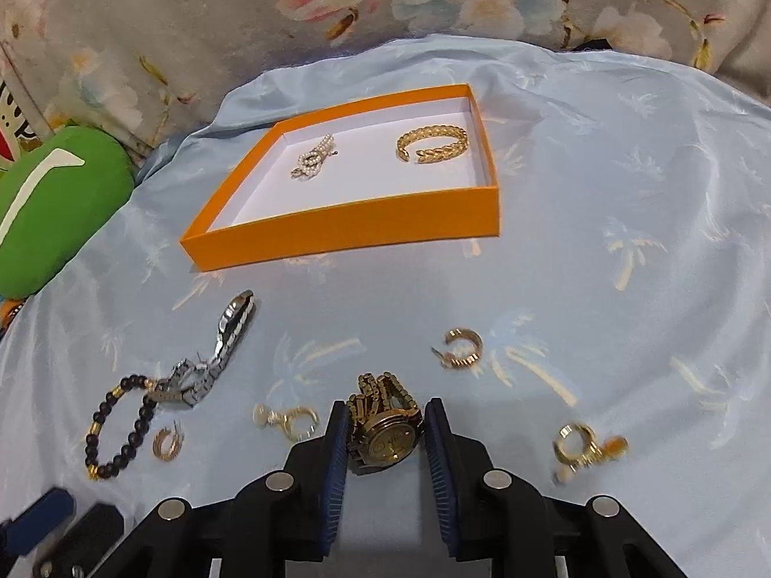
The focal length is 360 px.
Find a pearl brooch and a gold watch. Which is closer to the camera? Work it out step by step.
Pearl brooch: pixel (314, 157), depth ≈ 30.4 cm
Gold watch: pixel (386, 437), depth ≈ 11.3 cm
Comparison: 11.3 < 30.4
Closer: gold watch
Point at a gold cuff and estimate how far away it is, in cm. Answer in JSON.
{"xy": [433, 145], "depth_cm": 26.9}
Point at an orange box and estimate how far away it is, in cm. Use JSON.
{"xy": [351, 224], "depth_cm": 19.4}
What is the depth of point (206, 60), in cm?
36.4
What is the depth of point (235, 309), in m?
0.179
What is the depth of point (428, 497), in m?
0.113
